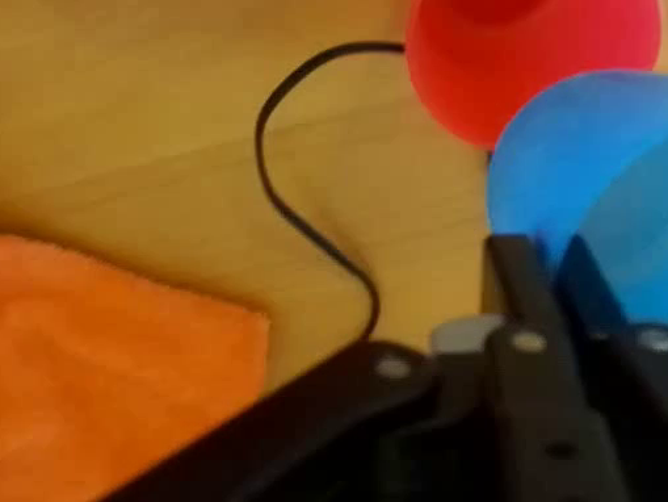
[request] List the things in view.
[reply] An orange cloth, a thin black cord, a rounded red object, a rounded blue object and a dark gripper are visible on or above a wooden surface.
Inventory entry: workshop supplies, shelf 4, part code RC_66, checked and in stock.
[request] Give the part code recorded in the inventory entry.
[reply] The part code is RC_66.
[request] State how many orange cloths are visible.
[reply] One orange cloth.
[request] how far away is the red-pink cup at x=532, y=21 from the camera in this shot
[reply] 357 millimeters
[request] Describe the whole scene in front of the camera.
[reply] A dark gripper reaches in from the bottom over a light wooden surface, with its jaws near a rounded blue object. A rounded red object sits just behind the blue one, and an orange cloth lies on the left. A thin black cord curves across the wood between them.
